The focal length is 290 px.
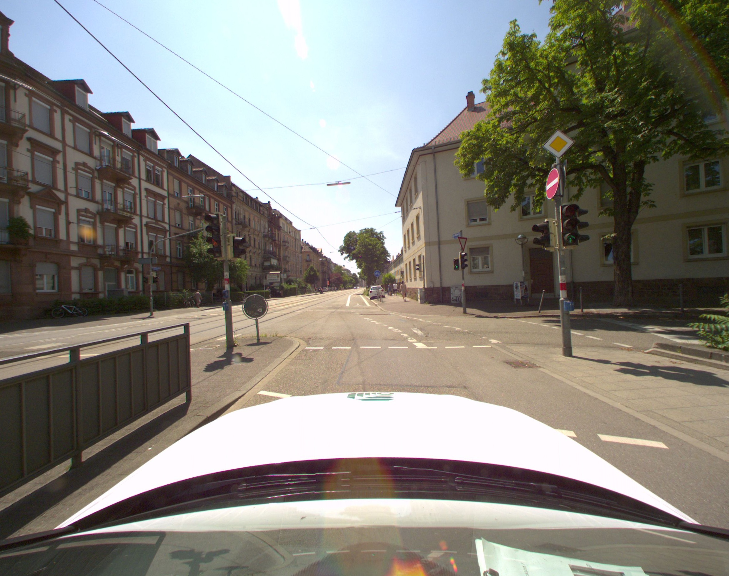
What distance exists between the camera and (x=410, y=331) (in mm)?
9243

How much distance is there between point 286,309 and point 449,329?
14427mm

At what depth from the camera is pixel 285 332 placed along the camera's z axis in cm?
951

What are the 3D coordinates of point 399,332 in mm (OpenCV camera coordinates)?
(1112, 1389, 8995)

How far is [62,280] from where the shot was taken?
2075cm

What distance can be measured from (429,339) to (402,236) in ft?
79.8

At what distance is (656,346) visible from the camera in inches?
222

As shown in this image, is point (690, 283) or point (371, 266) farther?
point (371, 266)

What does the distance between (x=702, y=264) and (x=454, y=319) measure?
12040 mm

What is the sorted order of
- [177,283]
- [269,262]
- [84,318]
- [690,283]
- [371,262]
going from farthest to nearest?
1. [269,262]
2. [371,262]
3. [177,283]
4. [84,318]
5. [690,283]

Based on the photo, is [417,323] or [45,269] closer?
[417,323]

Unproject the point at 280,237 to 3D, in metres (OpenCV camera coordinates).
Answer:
(-21.09, -12.51, 72.14)

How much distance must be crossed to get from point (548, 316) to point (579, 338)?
4978 mm

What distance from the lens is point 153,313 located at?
72.8 feet

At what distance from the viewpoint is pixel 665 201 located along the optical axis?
13.7 meters

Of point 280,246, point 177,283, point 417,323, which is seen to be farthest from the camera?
point 280,246

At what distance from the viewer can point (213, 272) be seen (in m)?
31.2

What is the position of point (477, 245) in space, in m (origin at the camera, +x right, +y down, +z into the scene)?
(7.23, -2.64, 18.08)

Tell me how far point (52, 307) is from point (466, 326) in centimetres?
2641

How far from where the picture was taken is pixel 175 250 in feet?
109

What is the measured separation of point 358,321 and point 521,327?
19.9 feet

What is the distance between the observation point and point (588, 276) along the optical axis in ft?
50.7

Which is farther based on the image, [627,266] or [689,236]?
[689,236]
